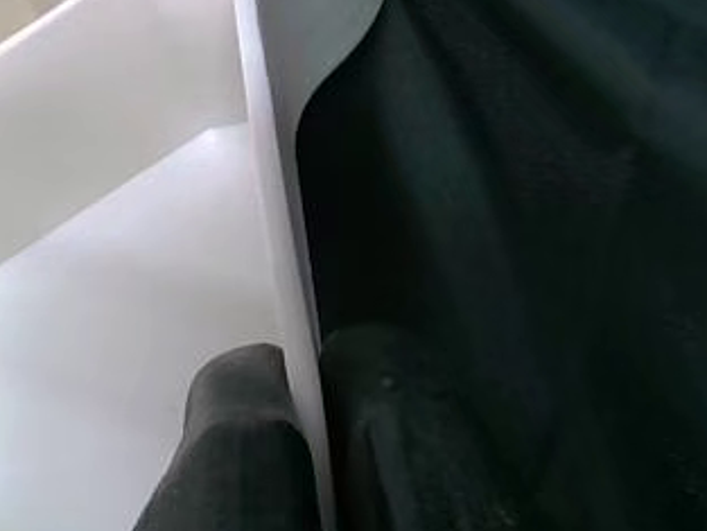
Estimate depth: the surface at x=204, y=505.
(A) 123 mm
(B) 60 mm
B
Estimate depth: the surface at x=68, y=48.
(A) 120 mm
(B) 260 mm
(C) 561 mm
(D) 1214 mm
A
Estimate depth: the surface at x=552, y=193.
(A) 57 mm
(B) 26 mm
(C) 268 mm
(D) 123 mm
D
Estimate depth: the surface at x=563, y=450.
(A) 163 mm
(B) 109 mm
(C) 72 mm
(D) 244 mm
B
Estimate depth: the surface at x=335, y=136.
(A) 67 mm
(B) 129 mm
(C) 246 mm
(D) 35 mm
B
